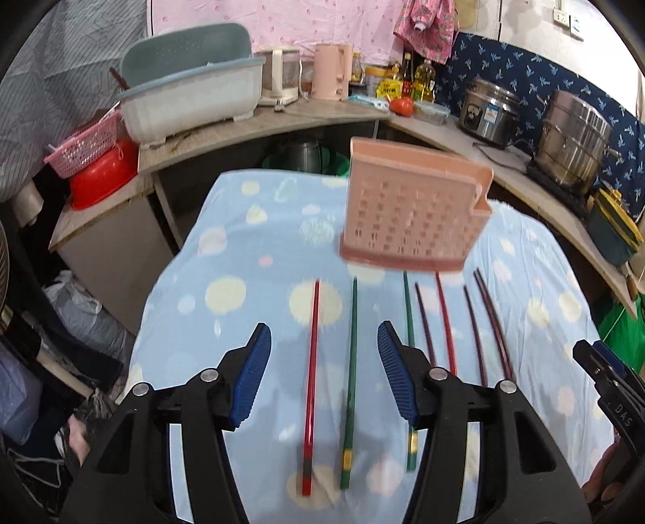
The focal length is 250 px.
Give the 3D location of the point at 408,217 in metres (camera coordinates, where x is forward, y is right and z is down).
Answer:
(0.268, 0.096, -0.050)

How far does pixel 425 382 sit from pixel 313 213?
0.344 meters

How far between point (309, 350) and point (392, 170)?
0.655 feet

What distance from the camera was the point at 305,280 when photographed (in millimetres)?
306

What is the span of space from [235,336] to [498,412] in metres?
0.247

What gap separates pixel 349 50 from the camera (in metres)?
0.650

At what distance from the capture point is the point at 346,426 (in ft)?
0.628

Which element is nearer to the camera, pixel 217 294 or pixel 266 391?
pixel 266 391

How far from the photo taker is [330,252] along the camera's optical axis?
34.1 centimetres

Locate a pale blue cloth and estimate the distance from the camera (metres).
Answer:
(250, 258), 0.324 metres

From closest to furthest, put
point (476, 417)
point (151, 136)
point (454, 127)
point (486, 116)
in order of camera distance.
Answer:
point (476, 417), point (151, 136), point (486, 116), point (454, 127)

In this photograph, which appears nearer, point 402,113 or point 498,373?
point 498,373

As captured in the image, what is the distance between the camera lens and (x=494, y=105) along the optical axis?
0.635 metres

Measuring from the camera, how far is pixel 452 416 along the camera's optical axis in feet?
0.178

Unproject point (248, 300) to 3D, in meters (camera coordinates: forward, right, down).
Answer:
(0.280, -0.087, 0.045)

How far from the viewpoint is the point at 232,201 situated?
1.311 ft

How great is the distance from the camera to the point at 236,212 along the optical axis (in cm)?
38.0

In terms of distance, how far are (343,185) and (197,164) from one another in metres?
0.550

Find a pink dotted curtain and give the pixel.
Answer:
(282,19)
